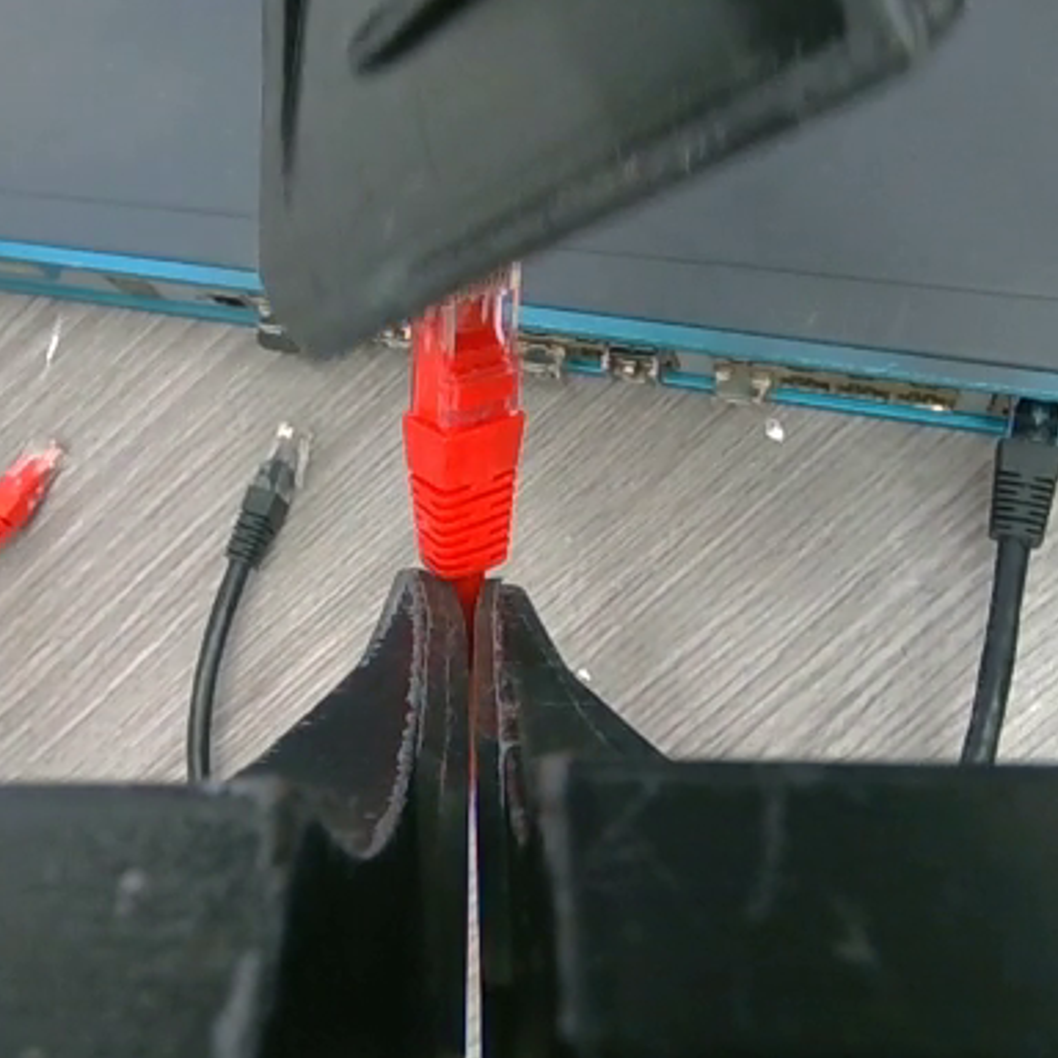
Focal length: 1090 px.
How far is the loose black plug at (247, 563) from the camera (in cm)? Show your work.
True span ≈ 9.9 cm
Edge pixels: (188, 762), (288, 427)
Span in the image = √((288 − 188)² + (762 − 427)²) = 350 px
Distance from the camera = focal length × true span ÷ span in the image = 1090 × 9.9 ÷ 350 = 30.8 cm
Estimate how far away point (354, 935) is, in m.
0.048
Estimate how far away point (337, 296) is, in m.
0.113
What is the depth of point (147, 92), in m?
0.324
